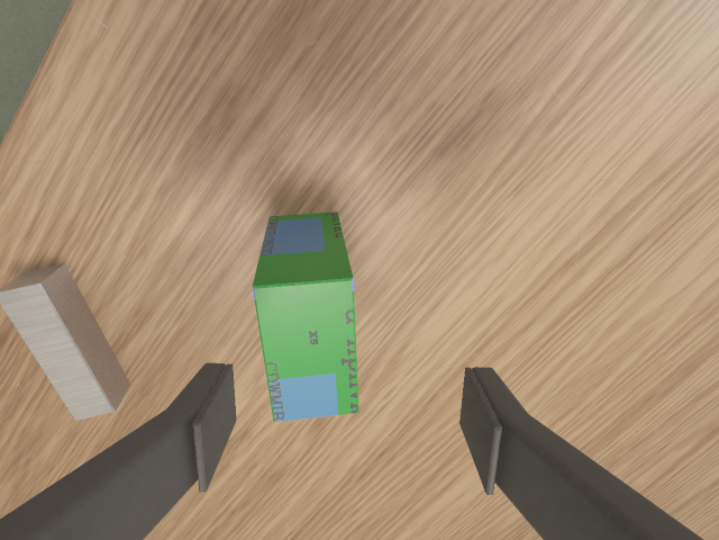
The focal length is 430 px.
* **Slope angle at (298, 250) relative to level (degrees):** 90 degrees
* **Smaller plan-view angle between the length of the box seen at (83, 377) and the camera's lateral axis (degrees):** 79 degrees
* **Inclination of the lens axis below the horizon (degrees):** 65 degrees
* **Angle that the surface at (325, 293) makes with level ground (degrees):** 0 degrees
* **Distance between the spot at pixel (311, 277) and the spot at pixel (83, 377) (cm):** 16.4 centimetres
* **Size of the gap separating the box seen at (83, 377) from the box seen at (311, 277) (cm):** 10.5 centimetres
